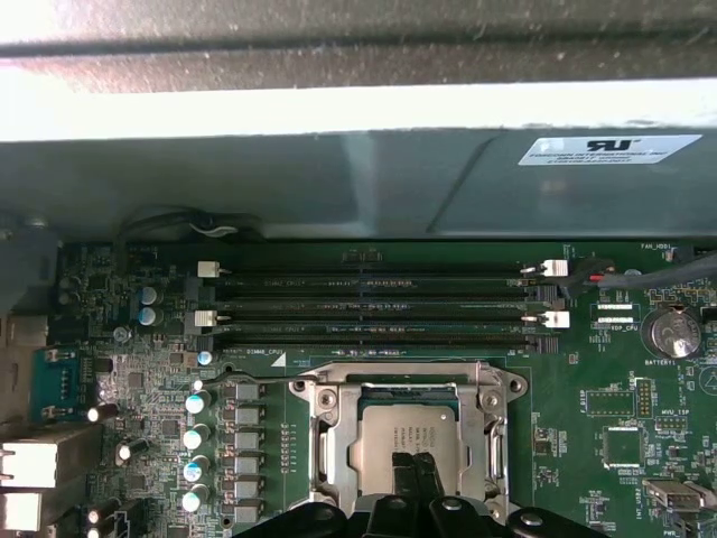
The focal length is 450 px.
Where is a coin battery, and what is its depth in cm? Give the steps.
Pixel: (677, 334)
Endpoints: (671, 306), (671, 359)
Size in pixels = 359 - 306 = 53 px
True size ≈ 2.2 cm
Distance from the camera = focal length * true size / size in pixels = 450 * 2.2 / 53 = 18.7 cm
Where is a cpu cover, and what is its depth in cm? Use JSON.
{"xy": [329, 450], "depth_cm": 18.6}
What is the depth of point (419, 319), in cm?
19.4
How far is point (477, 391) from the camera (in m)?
0.187
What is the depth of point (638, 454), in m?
0.188
